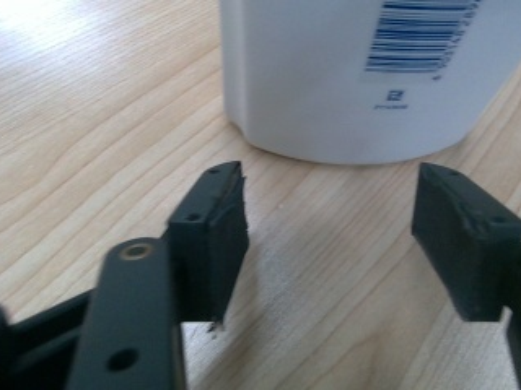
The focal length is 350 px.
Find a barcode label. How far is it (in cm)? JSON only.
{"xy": [420, 25], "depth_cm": 8.4}
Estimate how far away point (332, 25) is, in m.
0.085
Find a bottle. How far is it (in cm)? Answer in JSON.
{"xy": [363, 78], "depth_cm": 9.9}
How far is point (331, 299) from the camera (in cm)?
11.8
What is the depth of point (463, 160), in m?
0.147
